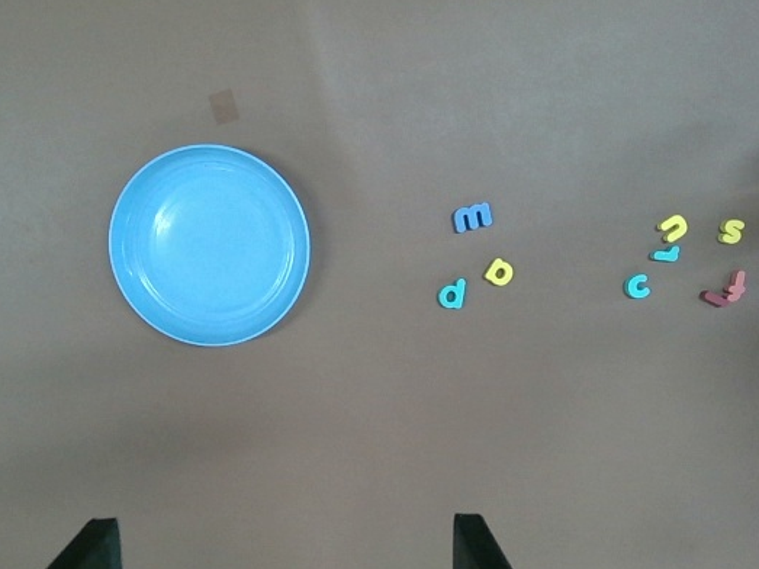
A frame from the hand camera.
From the fingertips, how far forward (along the gripper axis) is the blue plate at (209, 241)?
(A) 165 mm
(B) 413 mm
(C) 261 mm
=> B
lateral/vertical alignment correction for the blue plate
(A) right: 107 mm and down: 99 mm
(B) left: 107 mm and up: 99 mm
(C) right: 107 mm and up: 99 mm
(D) left: 107 mm and down: 99 mm
=> B
